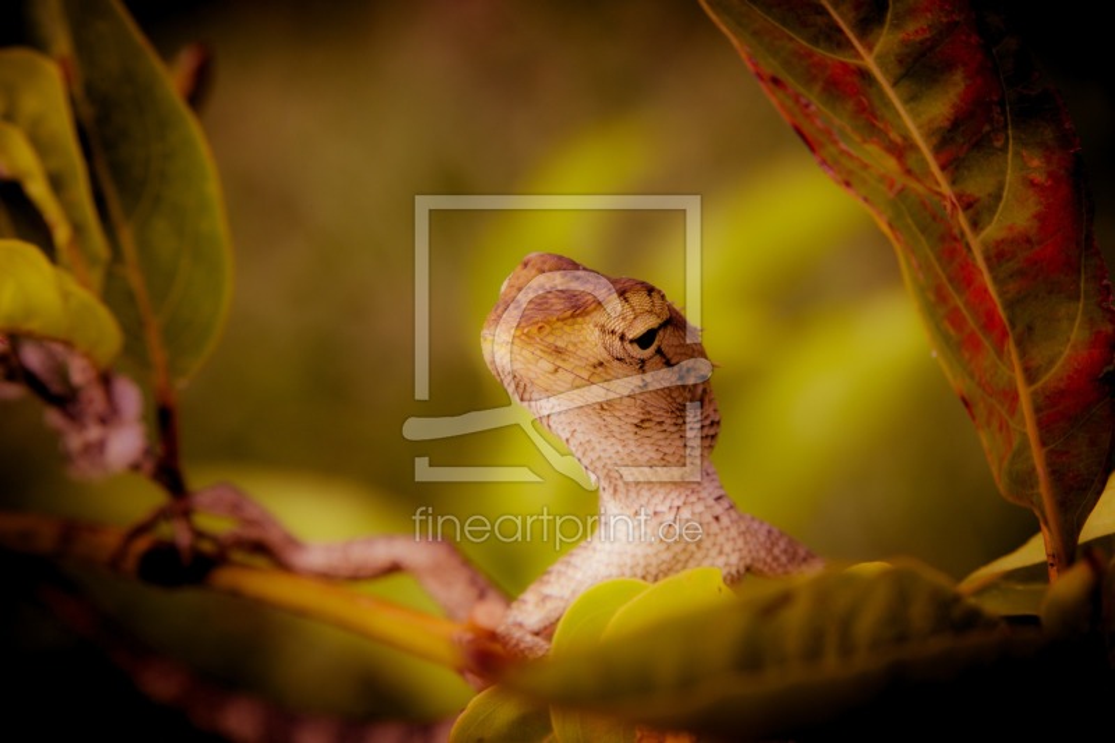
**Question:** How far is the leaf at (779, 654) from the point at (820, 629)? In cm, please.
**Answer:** 0.5

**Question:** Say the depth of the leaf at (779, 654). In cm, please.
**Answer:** 9.7

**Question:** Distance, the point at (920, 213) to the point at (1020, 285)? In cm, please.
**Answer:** 1.7

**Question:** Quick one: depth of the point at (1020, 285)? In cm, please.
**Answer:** 13.4

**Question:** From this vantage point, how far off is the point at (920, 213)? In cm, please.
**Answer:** 14.2

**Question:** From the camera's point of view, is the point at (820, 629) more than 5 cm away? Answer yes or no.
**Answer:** Yes.

